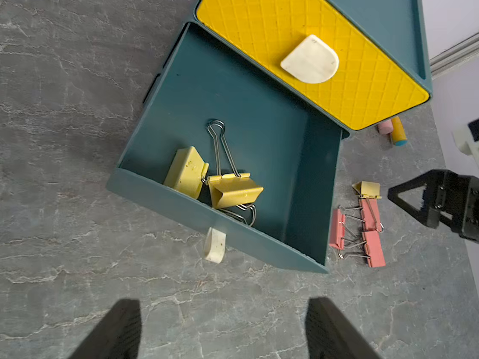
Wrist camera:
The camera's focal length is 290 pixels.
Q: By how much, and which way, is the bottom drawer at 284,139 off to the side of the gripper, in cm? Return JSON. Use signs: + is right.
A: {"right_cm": 7.5}
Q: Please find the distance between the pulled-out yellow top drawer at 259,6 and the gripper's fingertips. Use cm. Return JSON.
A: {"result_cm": 17.7}
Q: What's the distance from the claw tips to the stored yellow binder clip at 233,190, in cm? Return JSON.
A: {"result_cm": 17.0}
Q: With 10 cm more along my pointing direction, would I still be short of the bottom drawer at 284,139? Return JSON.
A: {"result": true}
